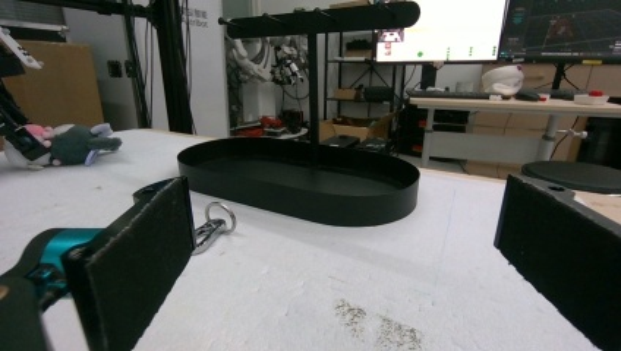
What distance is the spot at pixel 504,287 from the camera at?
0.21 meters.
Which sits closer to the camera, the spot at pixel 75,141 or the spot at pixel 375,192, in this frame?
The spot at pixel 375,192.
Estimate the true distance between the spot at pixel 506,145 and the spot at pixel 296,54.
2.00 meters.
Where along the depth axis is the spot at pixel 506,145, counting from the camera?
1.72 meters.
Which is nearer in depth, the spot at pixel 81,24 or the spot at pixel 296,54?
The spot at pixel 81,24.
